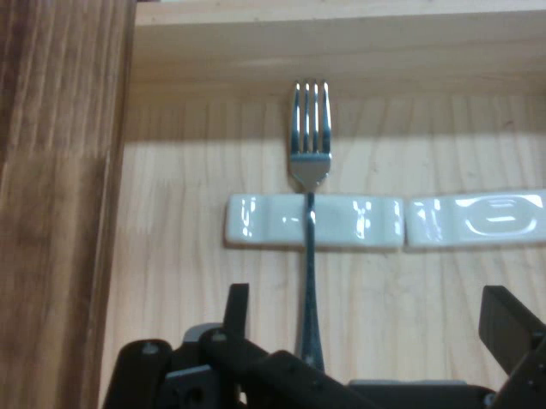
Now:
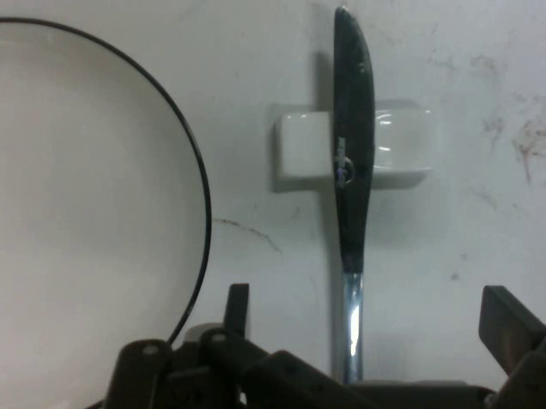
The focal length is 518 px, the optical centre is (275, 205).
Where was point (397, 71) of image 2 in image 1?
out of view
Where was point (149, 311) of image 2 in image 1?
out of view
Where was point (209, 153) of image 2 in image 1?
out of view
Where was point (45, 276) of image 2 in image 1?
out of view
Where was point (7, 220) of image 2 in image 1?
out of view
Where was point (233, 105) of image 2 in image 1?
out of view
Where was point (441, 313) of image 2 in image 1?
out of view
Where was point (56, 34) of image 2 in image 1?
out of view
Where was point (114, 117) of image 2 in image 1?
out of view
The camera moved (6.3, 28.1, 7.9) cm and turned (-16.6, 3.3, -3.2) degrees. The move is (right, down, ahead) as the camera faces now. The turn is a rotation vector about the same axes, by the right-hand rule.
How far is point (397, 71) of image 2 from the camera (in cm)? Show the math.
Match in image 1: out of view, so can't triangulate
Depth ≈ 25.2 cm
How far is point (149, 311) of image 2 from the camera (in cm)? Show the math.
Match in image 1: out of view, so can't triangulate
Depth ≈ 24.5 cm
